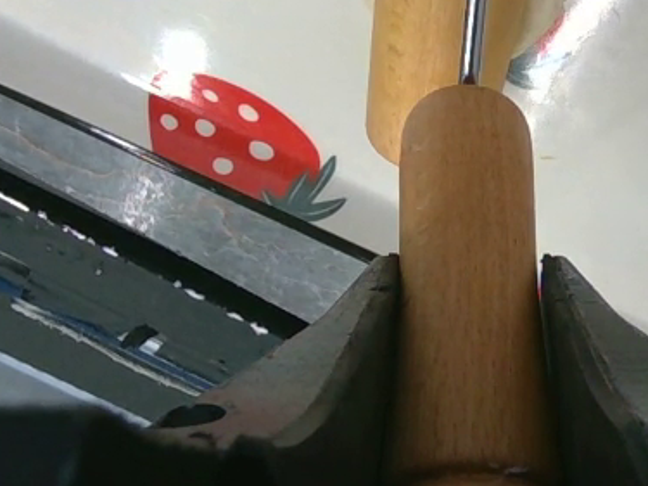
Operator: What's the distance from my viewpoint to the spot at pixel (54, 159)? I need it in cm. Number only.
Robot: 33.8
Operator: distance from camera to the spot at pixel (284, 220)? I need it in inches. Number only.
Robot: 12.5
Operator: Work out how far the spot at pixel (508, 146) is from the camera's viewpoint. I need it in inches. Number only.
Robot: 5.6
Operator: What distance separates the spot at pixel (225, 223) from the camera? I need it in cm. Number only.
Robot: 33.0
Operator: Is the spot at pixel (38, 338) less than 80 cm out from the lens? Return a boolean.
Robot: true
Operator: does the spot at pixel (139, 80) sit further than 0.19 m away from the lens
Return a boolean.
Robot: true
